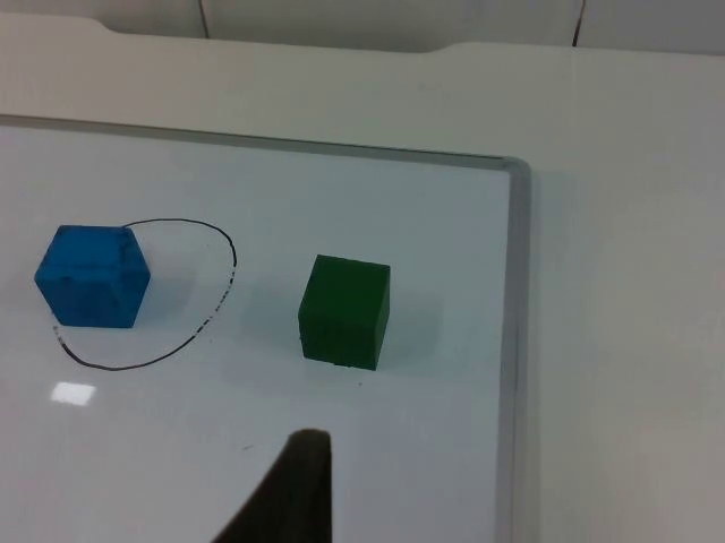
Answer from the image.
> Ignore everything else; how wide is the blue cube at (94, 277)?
0.076 metres.
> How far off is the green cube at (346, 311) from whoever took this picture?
0.405 metres.
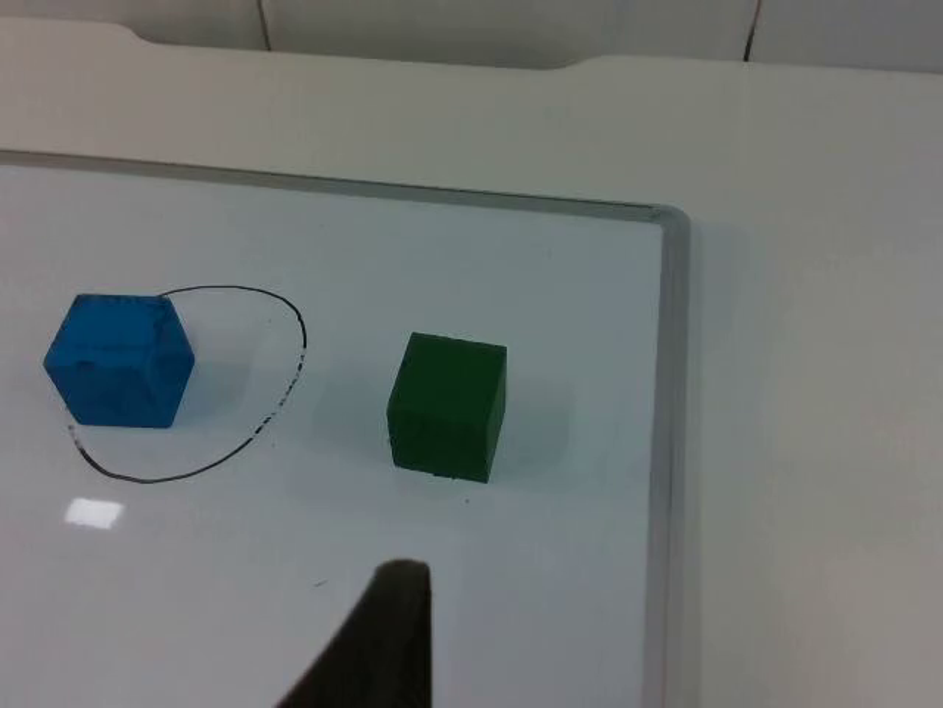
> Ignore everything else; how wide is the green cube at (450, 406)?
0.056 metres.
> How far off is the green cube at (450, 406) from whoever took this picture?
0.405 metres.
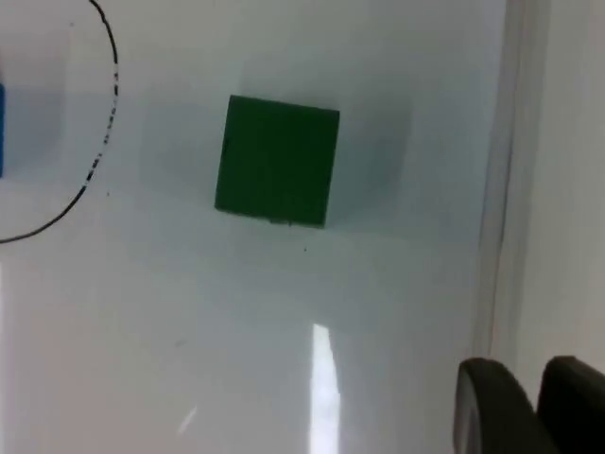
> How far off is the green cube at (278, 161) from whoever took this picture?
0.244 metres.
